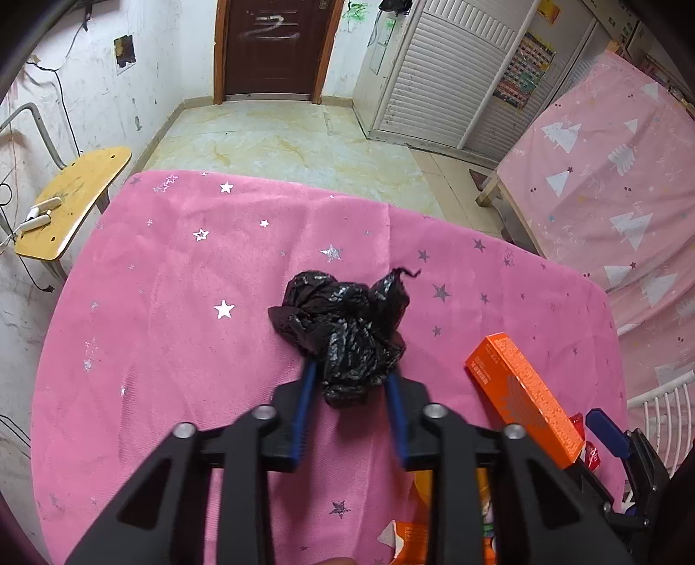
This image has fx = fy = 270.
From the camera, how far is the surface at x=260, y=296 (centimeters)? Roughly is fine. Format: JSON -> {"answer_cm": 14}
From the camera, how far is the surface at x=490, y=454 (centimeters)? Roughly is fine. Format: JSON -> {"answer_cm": 6}
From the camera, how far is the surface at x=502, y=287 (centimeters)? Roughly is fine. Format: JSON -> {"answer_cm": 19}
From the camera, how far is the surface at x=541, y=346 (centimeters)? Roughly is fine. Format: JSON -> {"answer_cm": 17}
